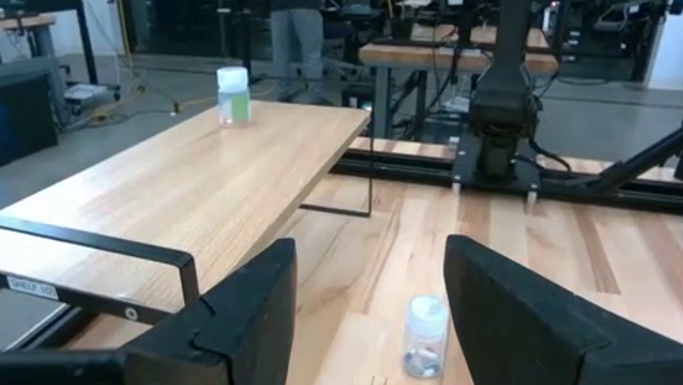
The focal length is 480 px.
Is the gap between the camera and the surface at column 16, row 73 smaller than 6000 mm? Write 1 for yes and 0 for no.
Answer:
1
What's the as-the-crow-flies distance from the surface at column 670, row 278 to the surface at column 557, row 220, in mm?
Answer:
Roughly 148 mm
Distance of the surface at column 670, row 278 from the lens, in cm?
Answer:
Roughly 52.6 cm
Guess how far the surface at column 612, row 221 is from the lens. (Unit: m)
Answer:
Roughly 0.642 m
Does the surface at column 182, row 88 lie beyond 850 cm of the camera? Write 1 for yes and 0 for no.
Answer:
0
